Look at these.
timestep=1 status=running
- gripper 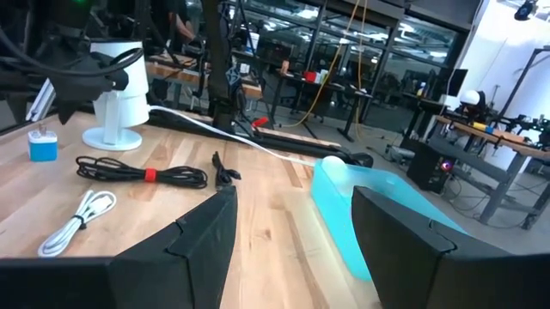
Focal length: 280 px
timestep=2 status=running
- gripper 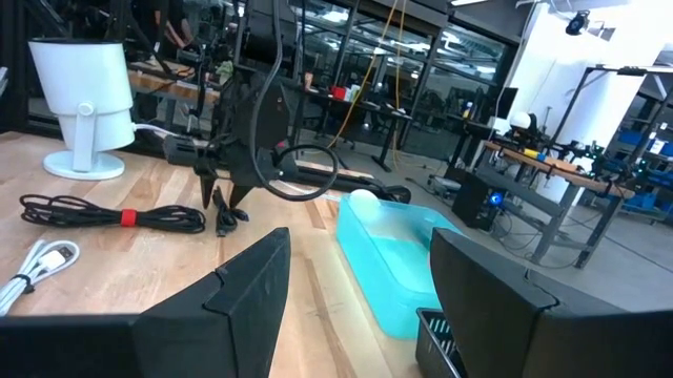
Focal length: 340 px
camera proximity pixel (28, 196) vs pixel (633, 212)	pixel (28, 196)
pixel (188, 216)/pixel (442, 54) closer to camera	pixel (188, 216)
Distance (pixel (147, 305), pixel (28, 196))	0.2 m
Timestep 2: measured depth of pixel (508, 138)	3.6 m
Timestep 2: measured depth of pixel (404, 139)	4.9 m
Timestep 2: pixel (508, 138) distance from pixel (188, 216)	3.8 m
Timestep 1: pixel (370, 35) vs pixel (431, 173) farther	pixel (370, 35)
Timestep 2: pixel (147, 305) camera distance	0.3 m
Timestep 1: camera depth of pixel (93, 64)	0.4 m
